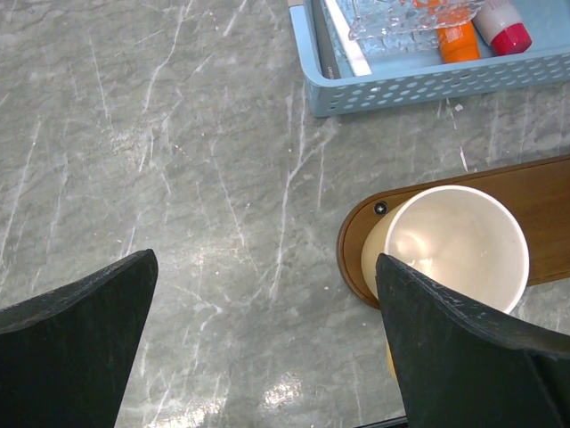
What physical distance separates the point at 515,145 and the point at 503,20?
0.111 m

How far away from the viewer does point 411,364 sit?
0.110 m

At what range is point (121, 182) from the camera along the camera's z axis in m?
0.338

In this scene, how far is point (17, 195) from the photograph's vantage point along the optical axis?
1.091 ft

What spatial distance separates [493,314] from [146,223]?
299 millimetres

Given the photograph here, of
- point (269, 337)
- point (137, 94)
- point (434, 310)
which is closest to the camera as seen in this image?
point (434, 310)

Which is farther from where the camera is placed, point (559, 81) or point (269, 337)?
point (559, 81)

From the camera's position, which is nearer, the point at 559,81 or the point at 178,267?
the point at 178,267

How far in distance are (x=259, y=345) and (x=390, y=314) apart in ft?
0.711

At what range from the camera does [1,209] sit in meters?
0.330

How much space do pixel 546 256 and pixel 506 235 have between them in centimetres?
13.4

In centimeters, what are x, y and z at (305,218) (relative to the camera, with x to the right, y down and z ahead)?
(1.8, 0.4, 34.1)

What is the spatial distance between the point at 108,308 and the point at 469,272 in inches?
8.99

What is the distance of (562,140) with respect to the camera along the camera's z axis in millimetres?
362

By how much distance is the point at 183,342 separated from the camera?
12.69 inches

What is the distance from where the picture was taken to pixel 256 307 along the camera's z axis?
329 mm

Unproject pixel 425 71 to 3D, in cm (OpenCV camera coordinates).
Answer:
(10.1, -10.2, 27.7)

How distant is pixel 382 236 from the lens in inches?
8.83

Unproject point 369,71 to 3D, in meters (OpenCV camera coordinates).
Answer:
(0.076, -0.128, 0.349)

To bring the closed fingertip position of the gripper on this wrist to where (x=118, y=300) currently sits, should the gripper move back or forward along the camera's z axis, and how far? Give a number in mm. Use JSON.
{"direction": "back", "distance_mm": 33}

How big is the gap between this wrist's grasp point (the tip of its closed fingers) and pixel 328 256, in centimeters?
19.5

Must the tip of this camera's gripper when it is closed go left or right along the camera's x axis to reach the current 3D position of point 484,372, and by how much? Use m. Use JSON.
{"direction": "right", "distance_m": 0.045}

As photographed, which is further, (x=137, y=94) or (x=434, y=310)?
(x=137, y=94)

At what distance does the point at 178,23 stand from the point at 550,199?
36.8 centimetres

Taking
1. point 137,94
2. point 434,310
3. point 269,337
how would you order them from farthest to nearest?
point 137,94 → point 269,337 → point 434,310

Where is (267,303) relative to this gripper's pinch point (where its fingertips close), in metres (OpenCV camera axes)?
(-0.007, 0.058, 0.181)

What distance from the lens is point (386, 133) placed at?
355 mm
